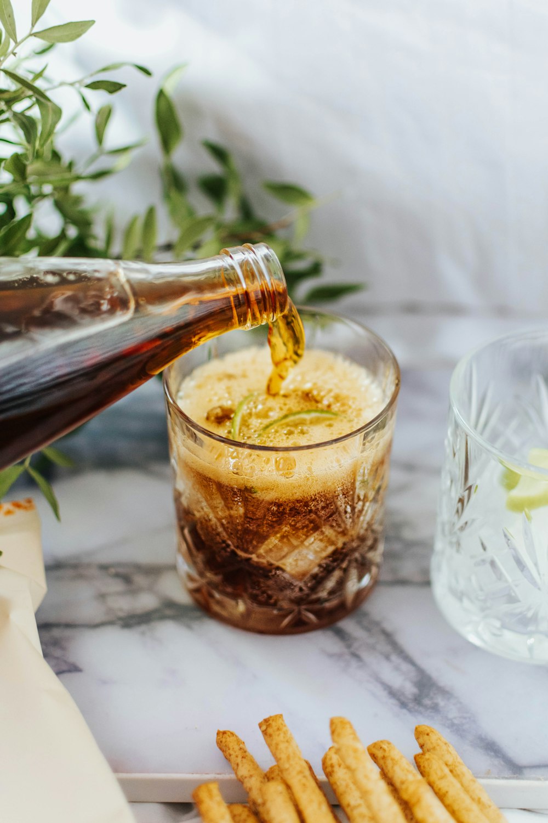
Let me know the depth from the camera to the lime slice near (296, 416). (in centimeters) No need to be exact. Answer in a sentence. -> From where the picture was taken, the lime slice near (296, 416) is about 43 centimeters away.
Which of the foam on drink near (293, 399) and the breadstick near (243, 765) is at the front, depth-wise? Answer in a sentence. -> Looking at the foam on drink near (293, 399) and the breadstick near (243, 765), what sits nearer the lens is the breadstick.
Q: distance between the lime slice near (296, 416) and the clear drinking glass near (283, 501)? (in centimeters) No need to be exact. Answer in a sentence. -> A straight line from the lime slice near (296, 416) to the clear drinking glass near (283, 501) would be 4 centimeters long.
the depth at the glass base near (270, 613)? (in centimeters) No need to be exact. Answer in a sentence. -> The range from the camera to the glass base near (270, 613) is 44 centimeters.
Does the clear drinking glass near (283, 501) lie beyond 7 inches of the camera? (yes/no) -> Yes.
